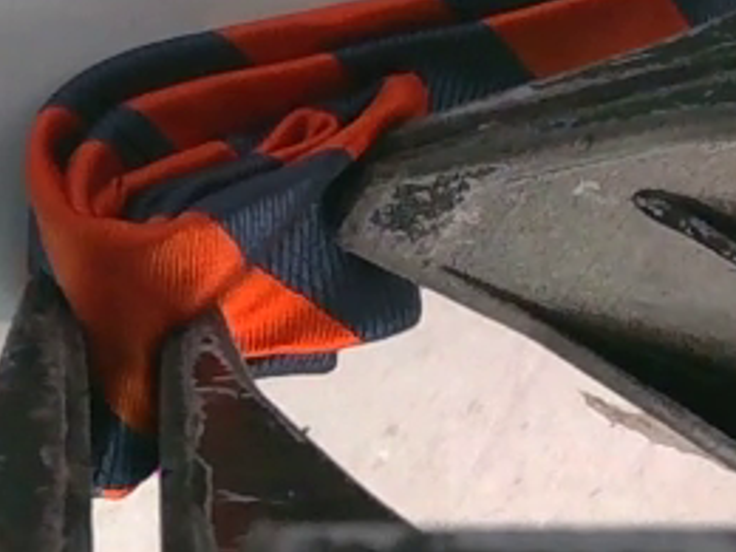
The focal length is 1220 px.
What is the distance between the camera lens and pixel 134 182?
0.14 metres

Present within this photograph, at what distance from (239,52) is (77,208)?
3.2 cm

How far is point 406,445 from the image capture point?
22.6 cm

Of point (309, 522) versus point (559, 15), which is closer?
point (309, 522)

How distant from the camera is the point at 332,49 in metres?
0.16

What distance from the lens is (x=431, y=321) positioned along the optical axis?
21.2cm

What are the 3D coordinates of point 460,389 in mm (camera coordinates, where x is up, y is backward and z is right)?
(-20, -229, 15)

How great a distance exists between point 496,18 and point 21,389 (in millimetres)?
93

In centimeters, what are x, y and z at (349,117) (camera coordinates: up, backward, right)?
(2.0, -15.3, -0.3)

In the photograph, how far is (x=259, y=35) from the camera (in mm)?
150

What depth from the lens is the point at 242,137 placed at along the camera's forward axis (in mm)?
149

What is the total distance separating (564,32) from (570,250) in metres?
0.04

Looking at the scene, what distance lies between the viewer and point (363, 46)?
0.16 meters

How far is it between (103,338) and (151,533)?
4.7 centimetres

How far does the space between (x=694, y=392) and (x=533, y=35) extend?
0.05 m

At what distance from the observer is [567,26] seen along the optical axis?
0.17 meters

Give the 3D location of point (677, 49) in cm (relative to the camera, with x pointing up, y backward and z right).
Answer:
(2.7, -15.1, 3.6)

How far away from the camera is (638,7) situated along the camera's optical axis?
182 millimetres
